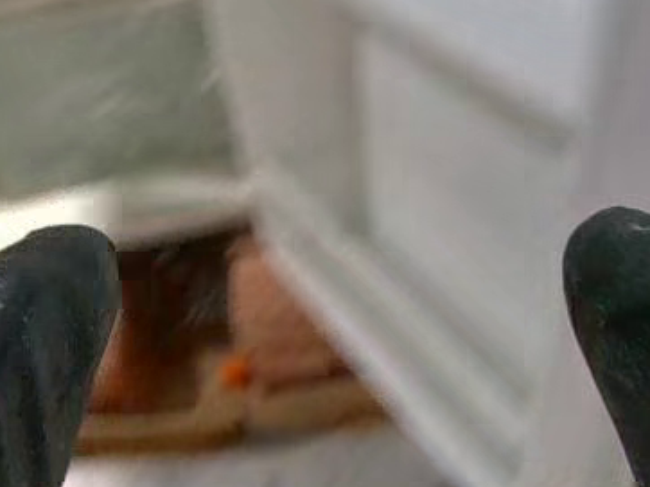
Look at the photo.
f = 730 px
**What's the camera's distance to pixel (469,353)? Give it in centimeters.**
Around 50.8 centimeters.

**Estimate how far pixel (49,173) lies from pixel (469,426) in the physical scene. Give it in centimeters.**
Around 57.0 centimeters.

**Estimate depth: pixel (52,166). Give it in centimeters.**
Around 81.3 centimeters.

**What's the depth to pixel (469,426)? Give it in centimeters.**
Around 48.2 centimeters.

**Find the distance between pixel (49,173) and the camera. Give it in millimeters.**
Around 819 millimeters.

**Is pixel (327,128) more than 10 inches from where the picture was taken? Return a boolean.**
True

